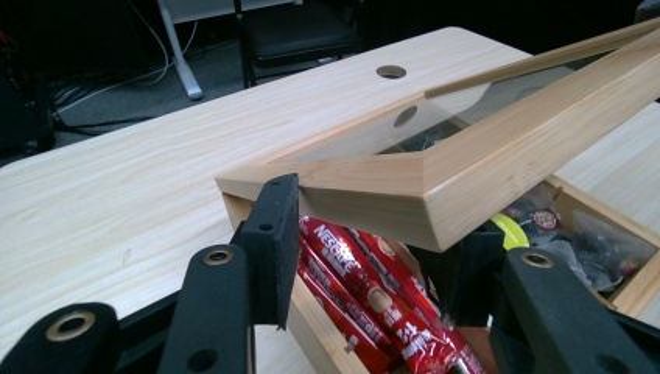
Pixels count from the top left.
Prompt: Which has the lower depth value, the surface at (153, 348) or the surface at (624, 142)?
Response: the surface at (153, 348)

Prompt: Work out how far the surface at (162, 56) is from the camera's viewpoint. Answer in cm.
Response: 196.9 centimeters

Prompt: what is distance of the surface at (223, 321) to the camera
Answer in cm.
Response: 5.4 centimeters

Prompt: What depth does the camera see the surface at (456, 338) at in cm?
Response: 18.7 centimeters

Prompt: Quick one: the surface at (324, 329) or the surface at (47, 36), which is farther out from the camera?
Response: the surface at (47, 36)

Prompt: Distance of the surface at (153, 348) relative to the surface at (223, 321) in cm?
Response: 1.8 centimeters

